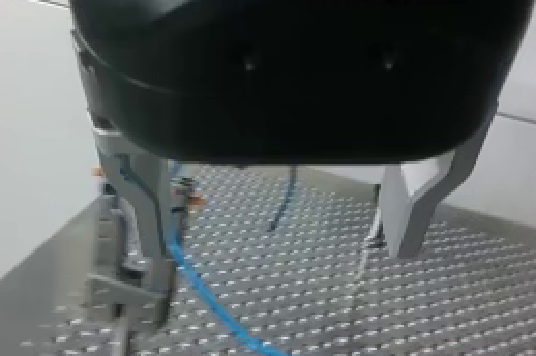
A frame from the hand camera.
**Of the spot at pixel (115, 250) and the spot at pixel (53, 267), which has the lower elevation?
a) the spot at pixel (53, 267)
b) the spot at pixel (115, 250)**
a

